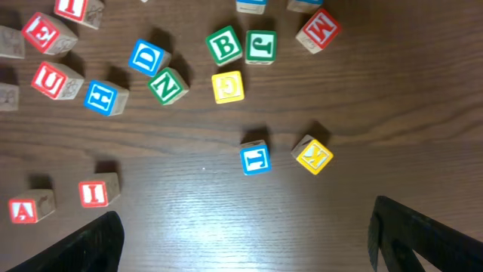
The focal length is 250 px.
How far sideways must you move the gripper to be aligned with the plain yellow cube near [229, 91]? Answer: 1.2 centimetres left
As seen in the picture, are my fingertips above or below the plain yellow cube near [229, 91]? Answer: below
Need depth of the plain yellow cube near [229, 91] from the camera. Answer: about 25.8 centimetres
